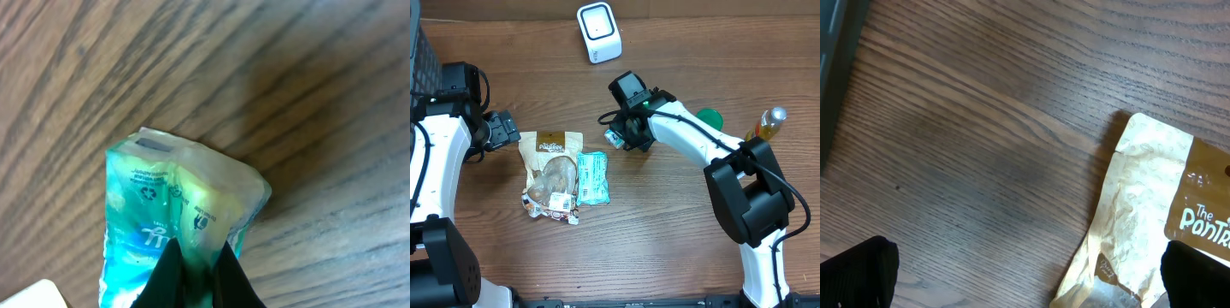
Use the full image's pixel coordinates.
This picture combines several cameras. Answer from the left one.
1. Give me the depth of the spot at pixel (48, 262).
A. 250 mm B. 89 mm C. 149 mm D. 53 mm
C
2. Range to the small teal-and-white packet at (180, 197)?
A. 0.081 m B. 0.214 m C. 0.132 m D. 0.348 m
A
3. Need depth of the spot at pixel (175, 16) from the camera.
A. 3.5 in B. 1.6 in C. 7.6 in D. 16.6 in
A
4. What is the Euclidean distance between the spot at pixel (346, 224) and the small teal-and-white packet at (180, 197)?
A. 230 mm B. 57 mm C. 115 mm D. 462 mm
B
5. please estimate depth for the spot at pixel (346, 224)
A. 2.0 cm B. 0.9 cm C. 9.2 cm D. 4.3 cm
C
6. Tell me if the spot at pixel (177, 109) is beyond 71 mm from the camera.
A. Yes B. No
A
